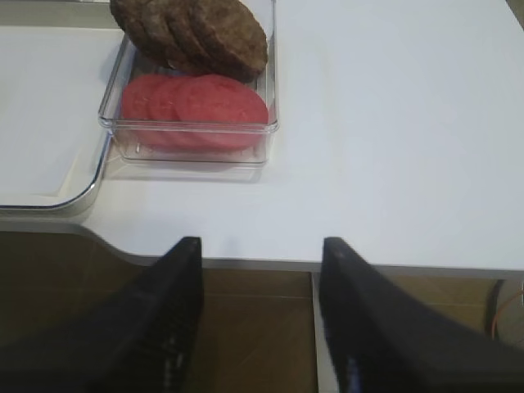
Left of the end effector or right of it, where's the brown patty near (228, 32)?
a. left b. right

a.

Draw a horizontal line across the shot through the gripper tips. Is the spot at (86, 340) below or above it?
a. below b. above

a.

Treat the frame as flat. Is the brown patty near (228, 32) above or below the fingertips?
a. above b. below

a.

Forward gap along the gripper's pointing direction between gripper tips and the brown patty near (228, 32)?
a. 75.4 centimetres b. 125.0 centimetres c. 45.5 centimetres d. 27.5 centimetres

d.

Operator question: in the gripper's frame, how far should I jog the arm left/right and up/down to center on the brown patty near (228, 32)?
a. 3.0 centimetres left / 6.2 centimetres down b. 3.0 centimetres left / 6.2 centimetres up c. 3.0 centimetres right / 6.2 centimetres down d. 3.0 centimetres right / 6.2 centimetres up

b.

